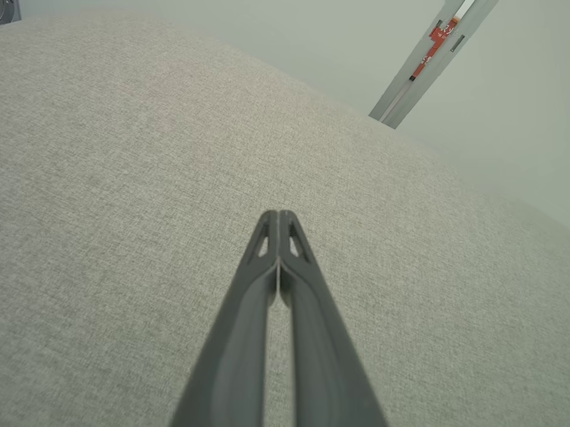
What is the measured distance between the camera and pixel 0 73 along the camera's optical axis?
19.4 cm

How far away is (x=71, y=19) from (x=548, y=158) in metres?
1.00

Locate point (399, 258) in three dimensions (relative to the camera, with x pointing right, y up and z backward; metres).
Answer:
(0.090, -0.035, -0.233)

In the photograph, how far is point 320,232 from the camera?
0.709 feet

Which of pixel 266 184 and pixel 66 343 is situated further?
pixel 266 184

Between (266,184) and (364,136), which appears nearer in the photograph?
(266,184)

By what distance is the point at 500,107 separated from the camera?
2.190ft

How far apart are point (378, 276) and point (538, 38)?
69.2 centimetres

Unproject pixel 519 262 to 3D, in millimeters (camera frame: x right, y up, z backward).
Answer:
(242, -50, -306)

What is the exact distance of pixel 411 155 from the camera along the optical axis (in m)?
0.37

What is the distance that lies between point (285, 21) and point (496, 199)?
21.86 inches

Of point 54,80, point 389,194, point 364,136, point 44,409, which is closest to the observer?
point 44,409

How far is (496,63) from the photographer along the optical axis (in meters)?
0.61

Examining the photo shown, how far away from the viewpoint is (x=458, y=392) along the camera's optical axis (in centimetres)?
18.6

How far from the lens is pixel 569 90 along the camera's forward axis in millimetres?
618

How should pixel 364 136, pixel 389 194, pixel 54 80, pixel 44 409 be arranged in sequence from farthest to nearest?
pixel 364 136 > pixel 389 194 > pixel 54 80 > pixel 44 409

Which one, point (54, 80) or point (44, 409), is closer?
point (44, 409)

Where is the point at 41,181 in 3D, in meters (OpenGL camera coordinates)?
(-0.141, 0.019, -0.156)

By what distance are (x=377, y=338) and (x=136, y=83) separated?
0.28 metres

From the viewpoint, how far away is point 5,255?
13.0cm

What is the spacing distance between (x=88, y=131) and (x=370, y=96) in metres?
0.67

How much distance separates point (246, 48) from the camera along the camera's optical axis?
2.234ft

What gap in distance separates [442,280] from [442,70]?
595 mm
